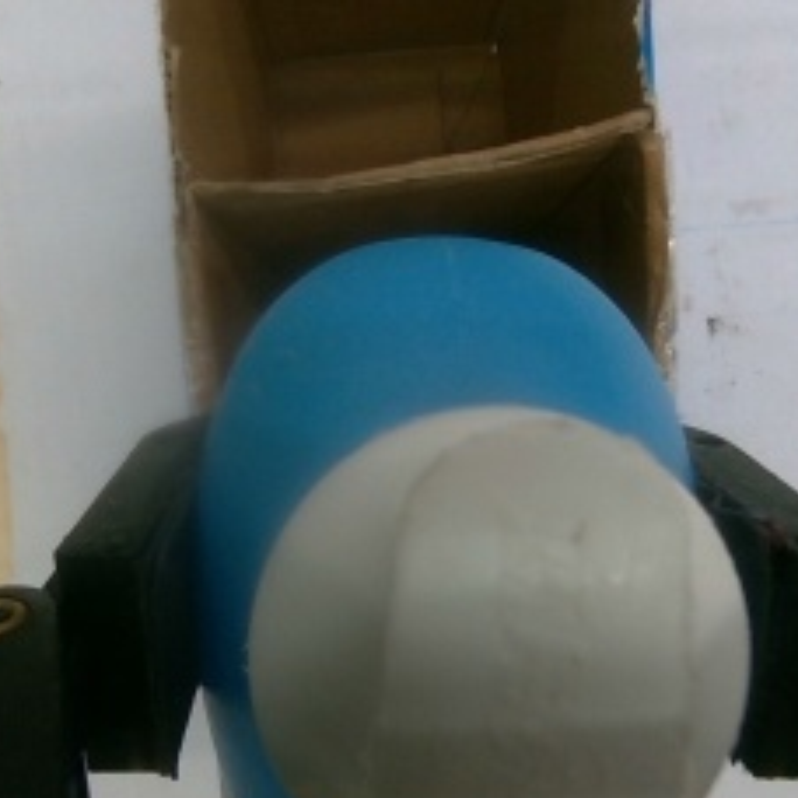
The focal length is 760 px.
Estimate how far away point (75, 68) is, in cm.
32.9
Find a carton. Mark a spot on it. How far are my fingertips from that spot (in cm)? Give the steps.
Where the fingertips would meet: pixel (418, 471), depth ≈ 11.4 cm
Carton: pixel (383, 117), depth ≈ 31.5 cm
Forward = object depth − fingertip depth = 31.5 − 11.4 = 20.1 cm
Right of the fingertips ≈ 0.3 cm
Down from the fingertips ≈ -13.3 cm
Straight-line distance = √(forward² + right² + down²) = √(20.1² + 0.3² + (-13.3)²) = 24.1 cm
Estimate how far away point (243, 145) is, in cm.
23.9
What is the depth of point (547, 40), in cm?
22.5
